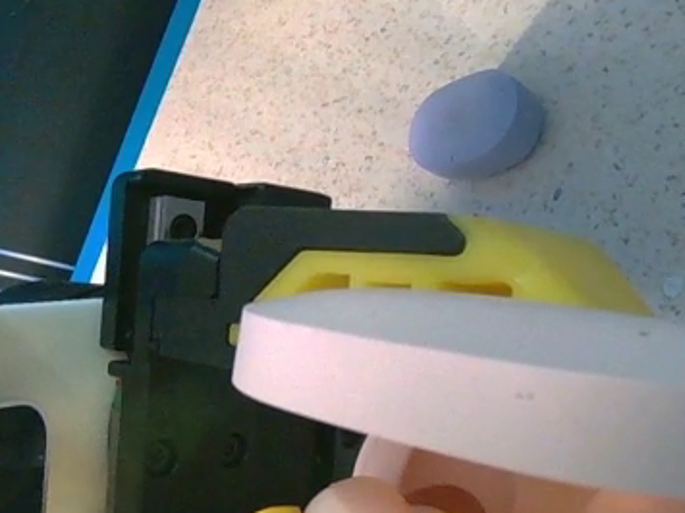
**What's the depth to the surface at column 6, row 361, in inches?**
Somewhere near 5.0 in.

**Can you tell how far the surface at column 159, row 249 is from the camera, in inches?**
Estimated at 5.1 in.

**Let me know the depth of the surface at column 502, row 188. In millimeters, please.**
Close to 329 mm.

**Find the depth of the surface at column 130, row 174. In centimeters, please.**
About 14.2 cm from the camera.

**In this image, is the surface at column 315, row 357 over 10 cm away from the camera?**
no

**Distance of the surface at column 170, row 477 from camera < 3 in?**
no

